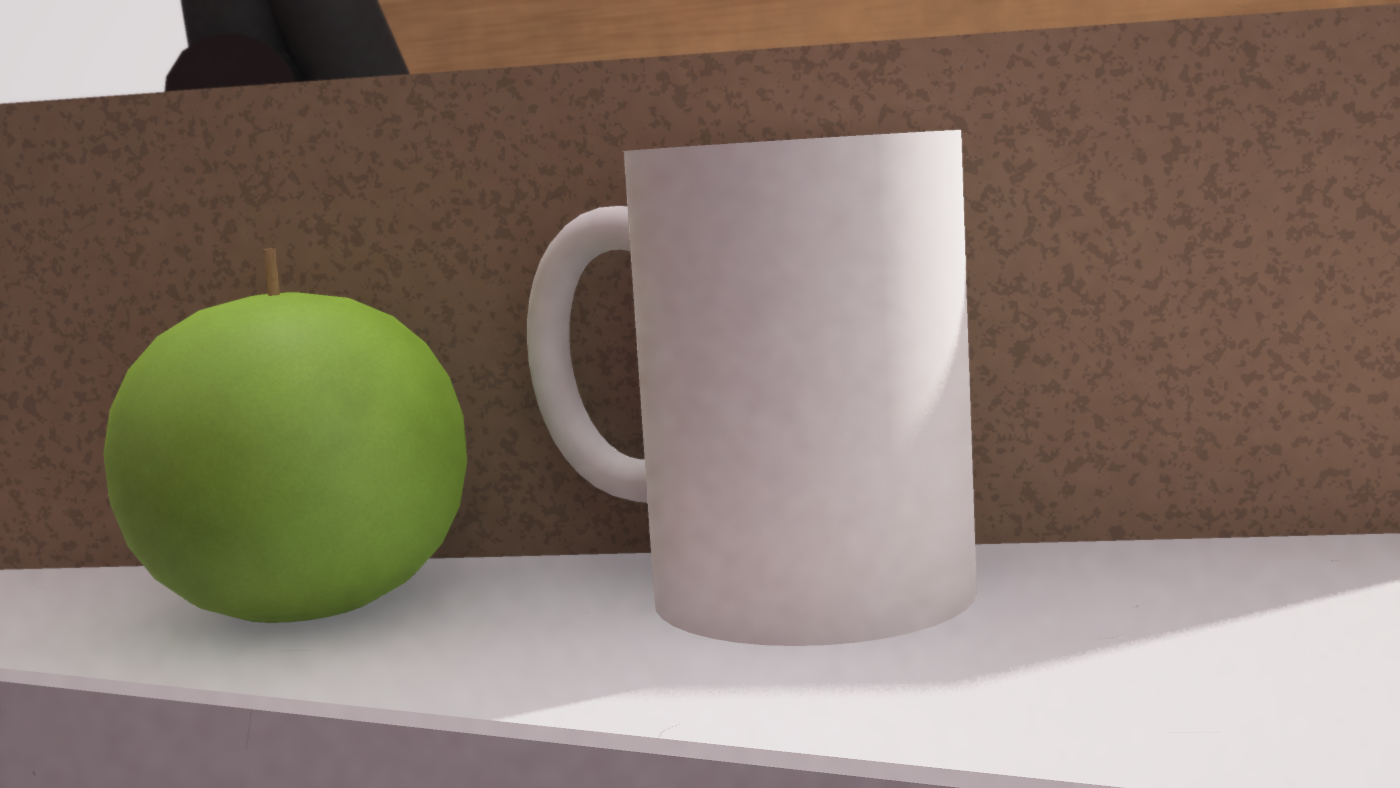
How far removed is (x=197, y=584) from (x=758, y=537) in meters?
0.117

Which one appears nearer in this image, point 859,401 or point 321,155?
point 859,401

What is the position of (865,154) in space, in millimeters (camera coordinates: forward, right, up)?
(286, 31, 45)

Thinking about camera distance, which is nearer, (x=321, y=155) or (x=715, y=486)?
(x=715, y=486)

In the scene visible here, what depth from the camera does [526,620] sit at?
327 millimetres

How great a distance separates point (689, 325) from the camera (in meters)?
0.298

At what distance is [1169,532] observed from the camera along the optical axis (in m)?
0.360

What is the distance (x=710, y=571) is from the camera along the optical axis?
0.305 metres

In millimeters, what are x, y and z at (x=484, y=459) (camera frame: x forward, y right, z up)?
(379, -54, -16)

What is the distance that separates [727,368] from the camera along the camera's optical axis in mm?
294

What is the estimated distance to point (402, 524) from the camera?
31.8cm

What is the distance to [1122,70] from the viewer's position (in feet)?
1.130

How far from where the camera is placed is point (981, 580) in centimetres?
33.6

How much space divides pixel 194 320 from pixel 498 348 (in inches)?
3.04

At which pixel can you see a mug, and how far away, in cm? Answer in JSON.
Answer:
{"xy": [786, 382], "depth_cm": 29.1}

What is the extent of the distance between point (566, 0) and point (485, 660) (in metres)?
0.831

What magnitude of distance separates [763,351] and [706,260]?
21mm
